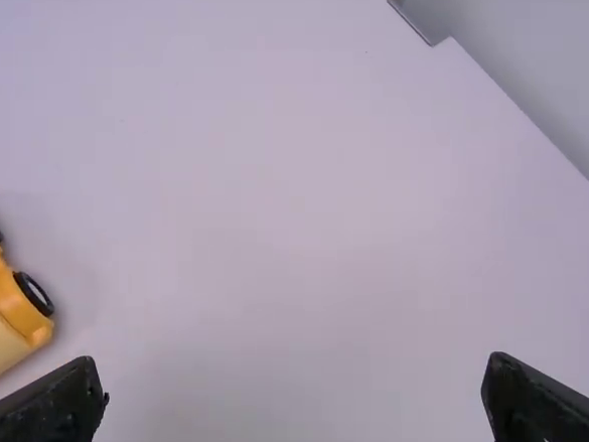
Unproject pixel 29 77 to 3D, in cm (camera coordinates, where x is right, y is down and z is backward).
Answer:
(-16.8, -9.1, -24.8)

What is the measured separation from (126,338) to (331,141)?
0.188 m

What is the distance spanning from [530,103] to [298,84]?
0.759ft

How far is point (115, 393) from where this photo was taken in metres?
0.202

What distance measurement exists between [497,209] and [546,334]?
0.321 ft

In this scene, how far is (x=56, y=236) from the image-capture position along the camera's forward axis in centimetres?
22.1

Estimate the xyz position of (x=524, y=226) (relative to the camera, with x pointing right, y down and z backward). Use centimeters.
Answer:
(18.2, 0.4, -31.2)

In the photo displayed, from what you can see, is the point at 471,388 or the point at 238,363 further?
the point at 471,388

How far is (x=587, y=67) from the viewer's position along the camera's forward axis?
329mm

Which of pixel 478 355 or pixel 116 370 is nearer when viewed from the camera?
pixel 116 370

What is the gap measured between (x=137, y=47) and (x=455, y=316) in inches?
11.34

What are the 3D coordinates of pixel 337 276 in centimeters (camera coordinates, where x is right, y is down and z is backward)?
(2.8, 3.6, -25.7)

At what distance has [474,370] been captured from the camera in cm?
25.9

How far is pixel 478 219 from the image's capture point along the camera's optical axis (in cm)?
30.2

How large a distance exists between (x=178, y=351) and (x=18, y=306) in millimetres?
81

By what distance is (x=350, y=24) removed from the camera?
33.8cm

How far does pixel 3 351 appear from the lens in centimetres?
17.4

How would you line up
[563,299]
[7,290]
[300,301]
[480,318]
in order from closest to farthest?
[7,290]
[300,301]
[480,318]
[563,299]

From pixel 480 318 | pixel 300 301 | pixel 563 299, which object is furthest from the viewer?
pixel 563 299

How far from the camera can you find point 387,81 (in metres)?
0.326

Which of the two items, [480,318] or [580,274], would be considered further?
[580,274]

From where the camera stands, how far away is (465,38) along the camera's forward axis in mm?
384

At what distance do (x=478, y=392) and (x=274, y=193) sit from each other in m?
0.187
